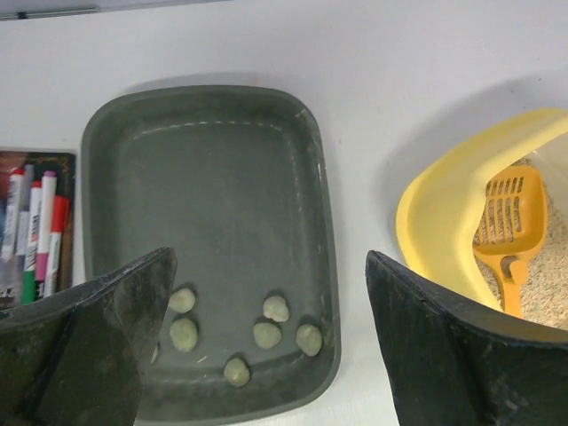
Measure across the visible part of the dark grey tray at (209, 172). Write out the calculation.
True size ≈ 25.8 cm
Opposite edges: (86, 265), (333, 244)
Size in pixels = sqrt((333 - 86)^2 + (265 - 244)^2) = 248 px
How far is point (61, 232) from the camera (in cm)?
39.5
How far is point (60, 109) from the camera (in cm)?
41.6
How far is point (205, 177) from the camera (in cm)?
42.9
